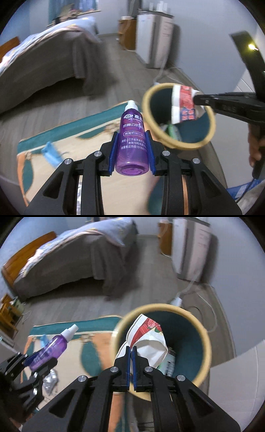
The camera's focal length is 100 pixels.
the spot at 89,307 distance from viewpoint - 70.0 cm
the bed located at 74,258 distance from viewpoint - 53.2 cm
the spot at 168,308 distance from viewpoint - 28.4 cm
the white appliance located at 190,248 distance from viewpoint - 50.9 cm
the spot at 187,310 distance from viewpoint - 59.4 cm
